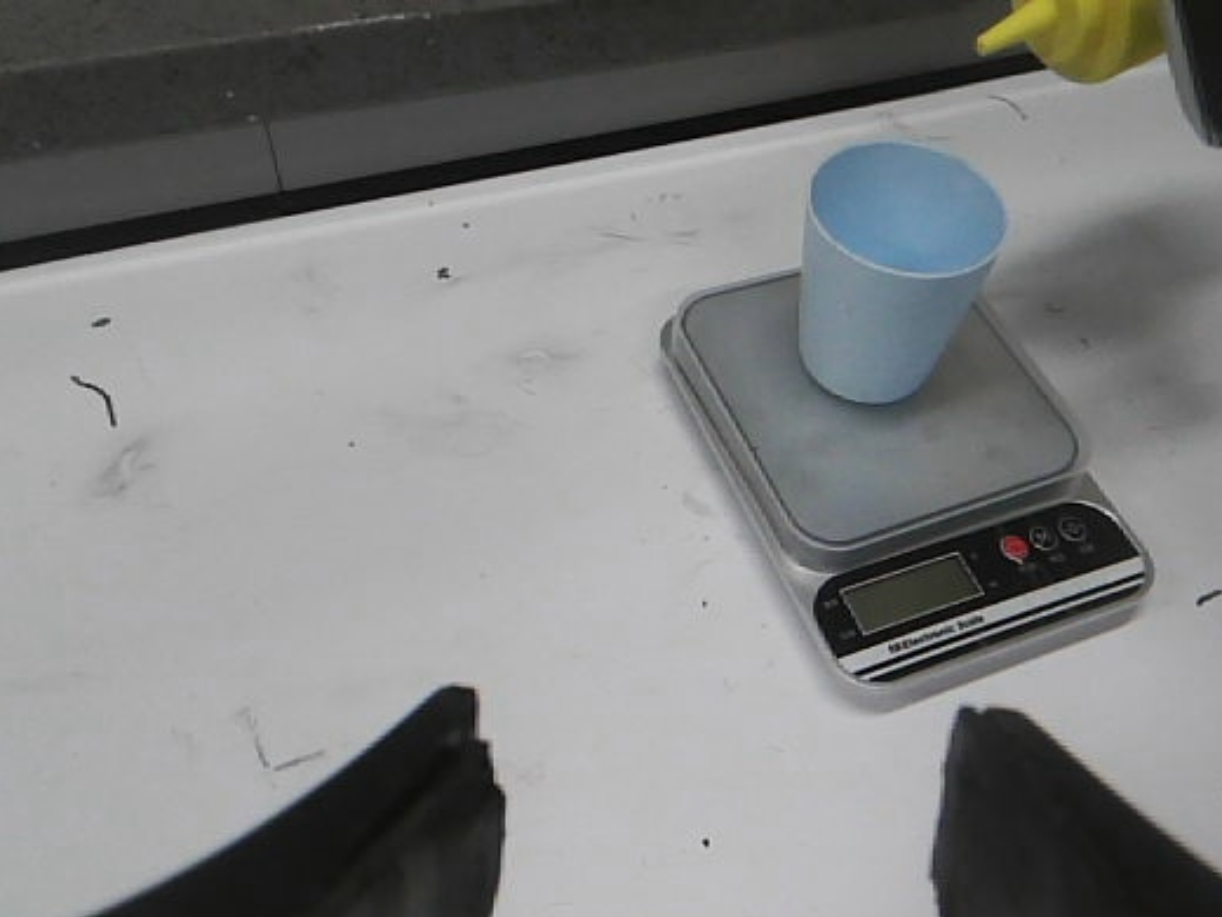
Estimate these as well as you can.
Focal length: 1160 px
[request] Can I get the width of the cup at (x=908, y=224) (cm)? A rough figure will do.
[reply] Somewhere near 7 centimetres.
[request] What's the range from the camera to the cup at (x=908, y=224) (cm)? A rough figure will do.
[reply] The depth is 46 centimetres.
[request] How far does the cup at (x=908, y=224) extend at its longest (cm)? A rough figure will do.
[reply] Best guess, 10 centimetres.
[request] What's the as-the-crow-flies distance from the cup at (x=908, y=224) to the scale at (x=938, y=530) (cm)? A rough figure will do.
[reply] The distance is about 12 centimetres.
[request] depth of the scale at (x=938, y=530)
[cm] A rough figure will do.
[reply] I'd say 46 centimetres.
